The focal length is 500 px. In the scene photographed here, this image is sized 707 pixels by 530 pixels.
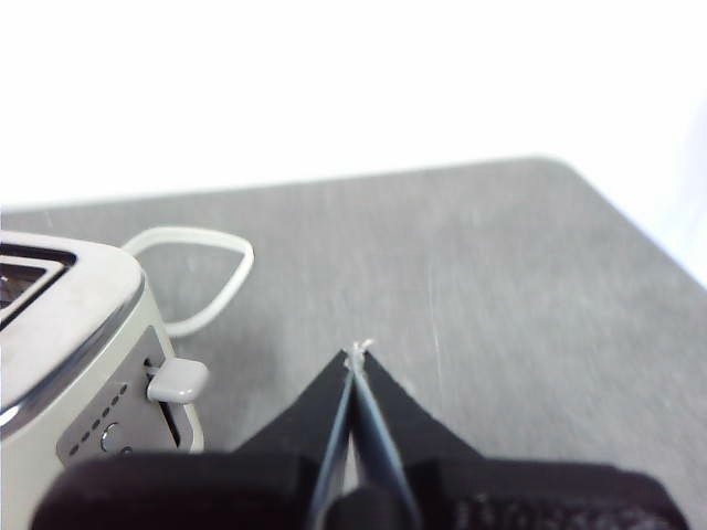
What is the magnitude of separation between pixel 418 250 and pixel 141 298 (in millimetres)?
381

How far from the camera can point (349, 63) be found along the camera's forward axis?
0.661 meters

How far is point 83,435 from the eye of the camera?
233 millimetres

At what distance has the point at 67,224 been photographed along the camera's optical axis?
68.6cm

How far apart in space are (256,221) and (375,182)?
0.620 ft

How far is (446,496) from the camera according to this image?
5.4cm

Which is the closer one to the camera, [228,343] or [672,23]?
[228,343]

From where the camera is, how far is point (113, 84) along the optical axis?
0.648 m

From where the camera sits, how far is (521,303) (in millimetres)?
515

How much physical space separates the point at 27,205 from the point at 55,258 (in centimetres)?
54.4

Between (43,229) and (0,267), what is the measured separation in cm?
46.3

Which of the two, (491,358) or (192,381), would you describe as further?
(491,358)

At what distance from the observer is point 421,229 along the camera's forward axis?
0.638 metres

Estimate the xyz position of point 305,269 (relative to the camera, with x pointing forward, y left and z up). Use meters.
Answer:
(0.579, 0.066, -0.008)

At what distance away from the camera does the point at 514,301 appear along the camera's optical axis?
518mm

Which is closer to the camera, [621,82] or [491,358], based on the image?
[491,358]

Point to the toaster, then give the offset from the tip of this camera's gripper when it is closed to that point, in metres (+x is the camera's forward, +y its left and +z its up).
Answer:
[65, 342], offset (0.099, 0.138, -0.011)

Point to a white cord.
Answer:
(231,289)

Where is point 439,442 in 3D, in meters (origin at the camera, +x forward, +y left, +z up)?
(0.085, -0.013, -0.030)
